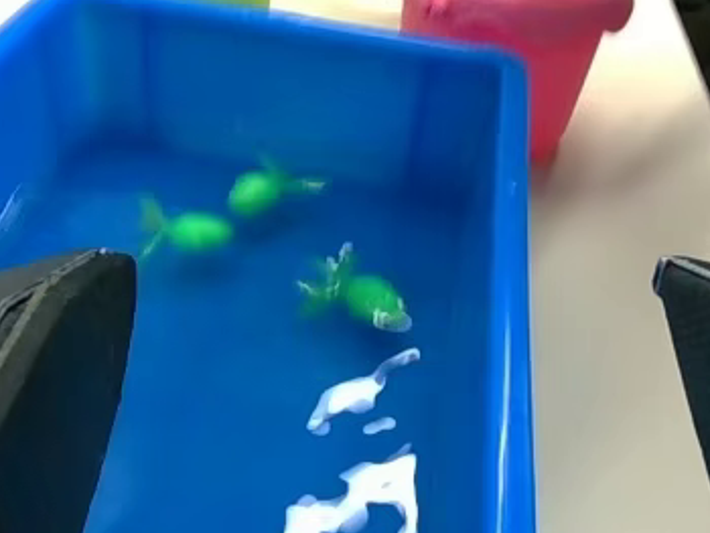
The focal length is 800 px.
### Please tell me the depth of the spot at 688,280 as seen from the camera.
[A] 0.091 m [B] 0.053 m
[A]

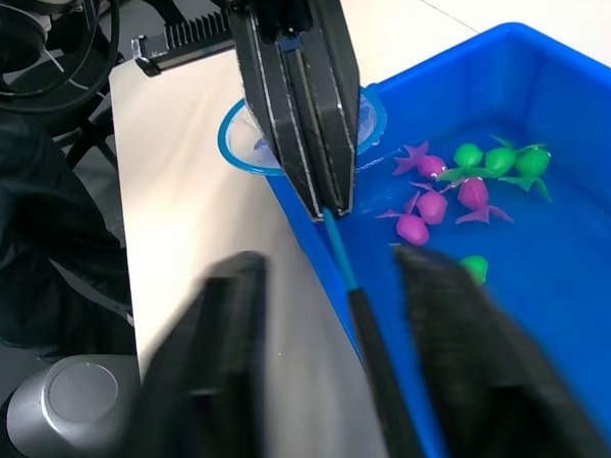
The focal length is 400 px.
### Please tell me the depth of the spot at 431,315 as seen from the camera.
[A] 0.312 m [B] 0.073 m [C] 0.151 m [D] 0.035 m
[B]

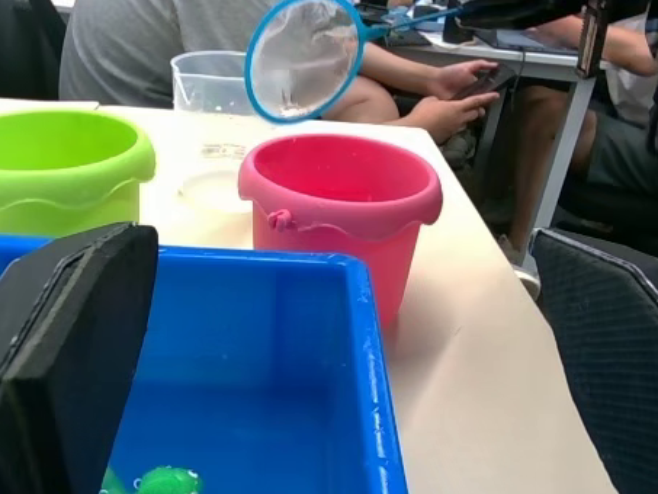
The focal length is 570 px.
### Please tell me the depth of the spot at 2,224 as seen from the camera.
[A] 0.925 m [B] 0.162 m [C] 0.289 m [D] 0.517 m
[C]

